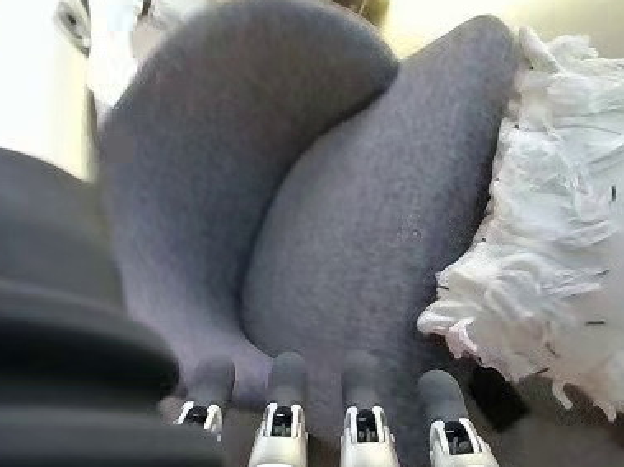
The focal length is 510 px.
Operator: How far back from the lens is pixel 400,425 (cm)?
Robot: 59 cm
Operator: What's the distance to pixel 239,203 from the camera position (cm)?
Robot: 114 cm
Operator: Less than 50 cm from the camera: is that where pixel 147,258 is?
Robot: no
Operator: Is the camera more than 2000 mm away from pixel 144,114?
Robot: no
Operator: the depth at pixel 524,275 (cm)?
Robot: 54 cm
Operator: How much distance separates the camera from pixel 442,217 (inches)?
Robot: 26 in
